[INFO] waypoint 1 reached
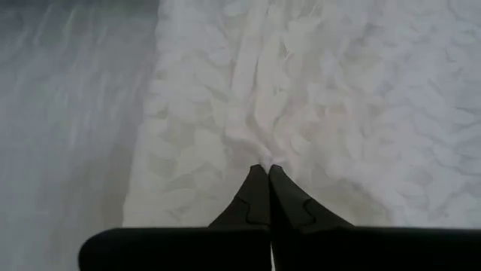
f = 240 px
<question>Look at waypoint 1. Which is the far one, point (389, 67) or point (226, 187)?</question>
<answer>Point (389, 67) is more distant.</answer>
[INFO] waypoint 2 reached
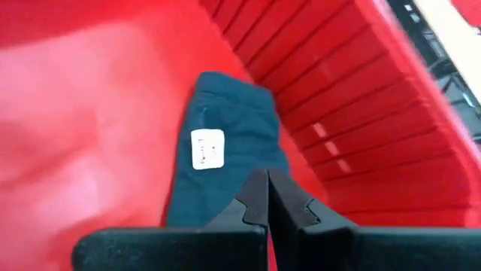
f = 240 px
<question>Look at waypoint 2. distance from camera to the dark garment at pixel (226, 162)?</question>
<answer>It's about 30.7 cm away.</answer>
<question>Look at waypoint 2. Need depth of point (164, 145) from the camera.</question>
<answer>I'd estimate 29.1 cm.</answer>
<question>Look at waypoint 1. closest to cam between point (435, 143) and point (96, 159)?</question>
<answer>Point (96, 159).</answer>
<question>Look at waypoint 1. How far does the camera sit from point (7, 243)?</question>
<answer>The depth is 11.8 cm.</answer>
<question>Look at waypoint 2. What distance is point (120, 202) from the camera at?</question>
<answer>Roughly 25.4 cm from the viewpoint.</answer>
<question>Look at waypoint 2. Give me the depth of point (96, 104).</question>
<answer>Estimated at 26.8 cm.</answer>
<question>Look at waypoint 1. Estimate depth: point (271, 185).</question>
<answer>Roughly 8.5 cm from the viewpoint.</answer>
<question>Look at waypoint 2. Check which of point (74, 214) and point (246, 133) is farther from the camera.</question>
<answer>That's point (246, 133).</answer>
